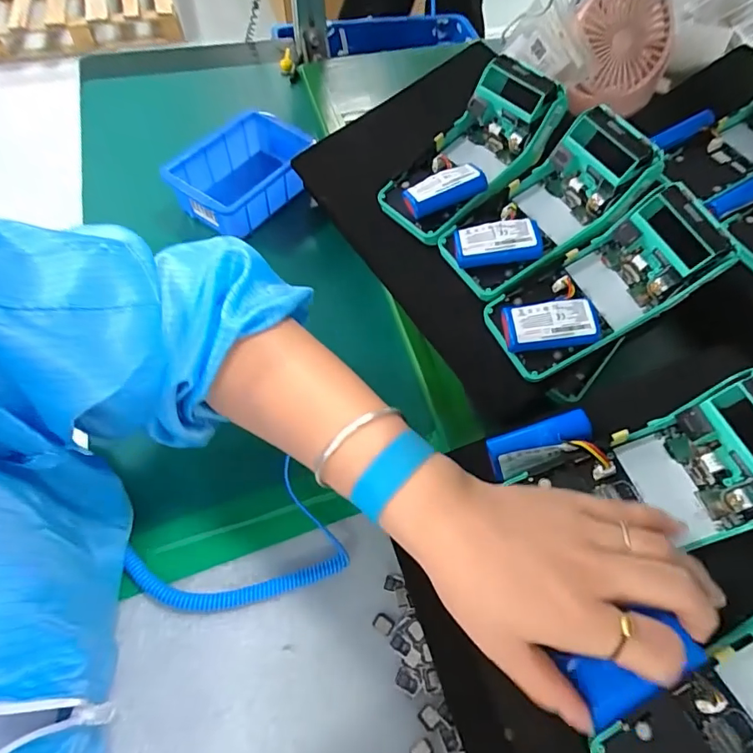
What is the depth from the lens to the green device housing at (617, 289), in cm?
37.1
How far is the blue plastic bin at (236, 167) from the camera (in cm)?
52.4
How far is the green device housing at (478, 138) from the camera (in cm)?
43.0
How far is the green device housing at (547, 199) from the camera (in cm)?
40.1
